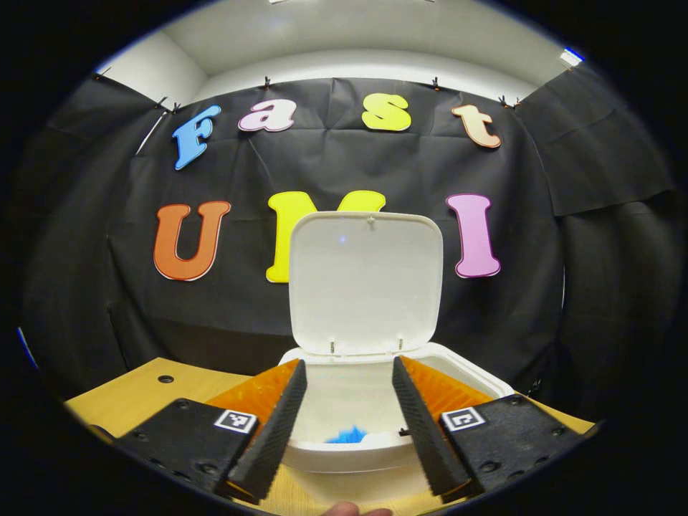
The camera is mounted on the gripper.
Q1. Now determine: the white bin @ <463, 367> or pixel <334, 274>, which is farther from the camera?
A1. Probably pixel <334, 274>.

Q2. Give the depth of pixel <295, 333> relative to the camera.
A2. I'd estimate 25.9 centimeters.

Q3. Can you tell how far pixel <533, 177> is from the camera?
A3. I'd estimate 55.5 centimeters.

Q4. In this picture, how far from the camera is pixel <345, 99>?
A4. It's about 65.8 centimeters away.

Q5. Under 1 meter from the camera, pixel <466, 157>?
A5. yes

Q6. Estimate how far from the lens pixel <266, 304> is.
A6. Its depth is about 56.4 centimeters.

